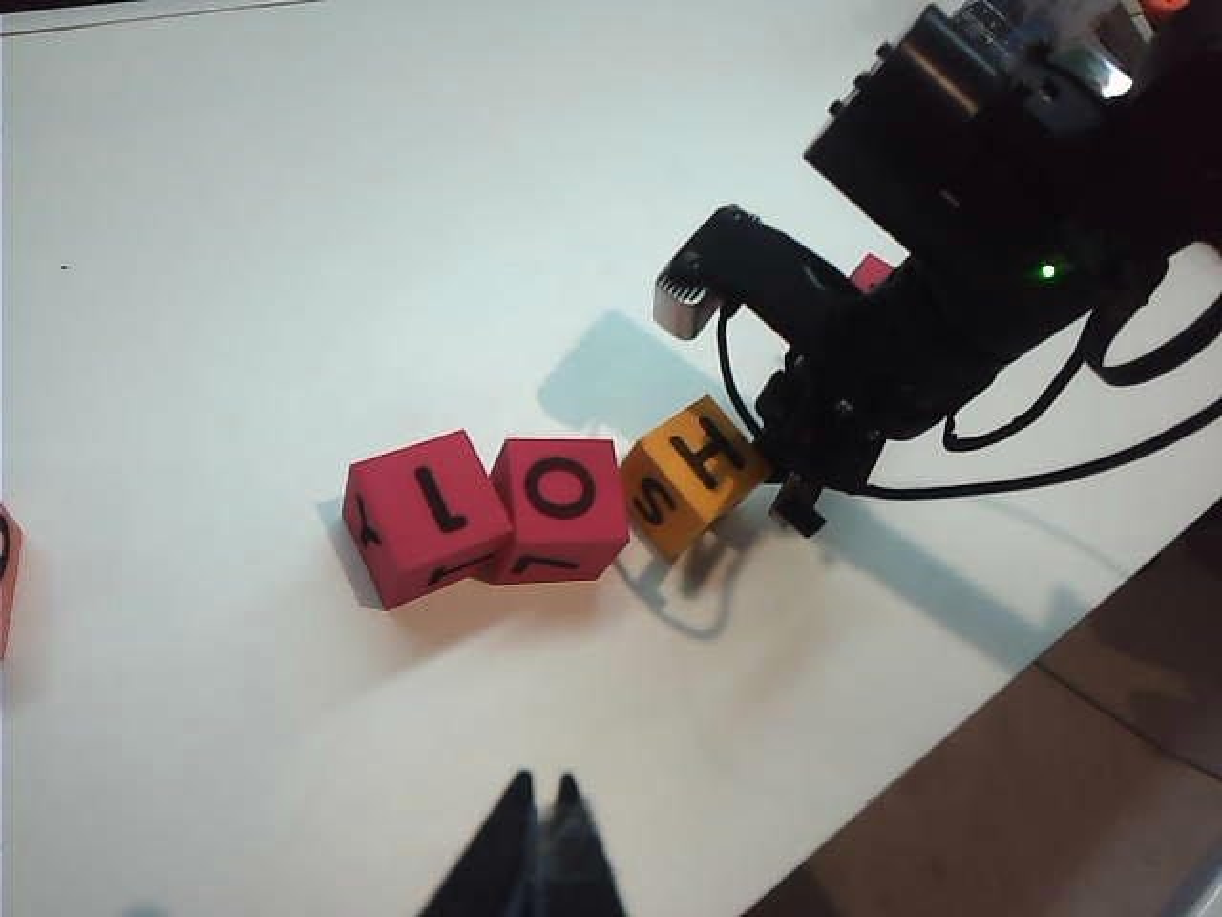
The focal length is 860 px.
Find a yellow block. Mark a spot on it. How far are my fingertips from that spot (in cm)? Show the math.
Where the fingertips would meet: at (542, 808), depth ~ 9.5 cm
Yellow block: at (694, 467), depth ~ 38.5 cm
Forward = object depth - fingertip depth = 38.5 - 9.5 = 29.0 cm
Right of the fingertips ~ 3.9 cm
Down from the fingertips ~ -3.5 cm
Distance = sqrt(forward**2 + right**2 + down**2) = sqrt(29.0**2 + 3.9**2 + (-3.5)**2) = 29.5 cm
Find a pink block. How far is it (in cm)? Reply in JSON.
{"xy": [426, 520], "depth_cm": 33.8}
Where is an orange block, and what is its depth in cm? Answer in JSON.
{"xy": [10, 533], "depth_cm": 33.0}
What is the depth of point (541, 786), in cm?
36.6
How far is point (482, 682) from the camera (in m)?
0.38
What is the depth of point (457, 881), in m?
0.08
